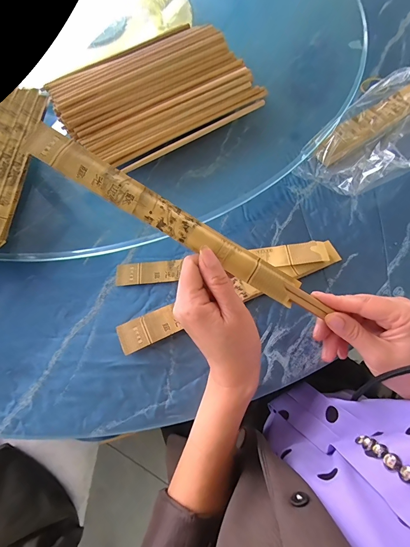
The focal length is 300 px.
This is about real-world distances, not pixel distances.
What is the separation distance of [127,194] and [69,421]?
0.253 metres

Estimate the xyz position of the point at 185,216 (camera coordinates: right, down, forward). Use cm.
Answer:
(-1.7, -5.0, 25.9)

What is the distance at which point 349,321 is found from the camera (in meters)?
0.261

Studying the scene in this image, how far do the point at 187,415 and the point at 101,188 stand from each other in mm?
247

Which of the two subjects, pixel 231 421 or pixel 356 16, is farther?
pixel 356 16

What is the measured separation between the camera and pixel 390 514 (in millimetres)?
186

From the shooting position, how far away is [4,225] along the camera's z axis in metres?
0.375

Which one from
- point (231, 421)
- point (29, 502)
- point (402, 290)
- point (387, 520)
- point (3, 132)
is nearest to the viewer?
point (387, 520)

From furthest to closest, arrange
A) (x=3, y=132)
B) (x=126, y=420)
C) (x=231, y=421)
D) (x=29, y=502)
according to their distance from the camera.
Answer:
(x=29, y=502)
(x=3, y=132)
(x=126, y=420)
(x=231, y=421)

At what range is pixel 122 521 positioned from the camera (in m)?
0.877

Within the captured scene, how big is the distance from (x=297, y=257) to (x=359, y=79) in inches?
12.48

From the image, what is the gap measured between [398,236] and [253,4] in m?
0.530

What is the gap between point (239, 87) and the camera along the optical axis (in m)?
0.433

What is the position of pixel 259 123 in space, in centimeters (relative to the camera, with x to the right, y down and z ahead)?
(8.4, -22.9, 45.3)

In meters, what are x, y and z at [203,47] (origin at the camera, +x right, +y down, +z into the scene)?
(-0.003, -0.331, 0.437)

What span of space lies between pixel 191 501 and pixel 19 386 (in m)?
0.229

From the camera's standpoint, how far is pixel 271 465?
236 mm

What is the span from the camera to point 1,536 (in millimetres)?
451

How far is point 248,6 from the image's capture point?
0.575 metres

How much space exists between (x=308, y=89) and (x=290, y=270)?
1.113 ft

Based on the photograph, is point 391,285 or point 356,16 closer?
point 391,285

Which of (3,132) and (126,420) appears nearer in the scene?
(126,420)

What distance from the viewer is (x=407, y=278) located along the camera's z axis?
14.42 inches
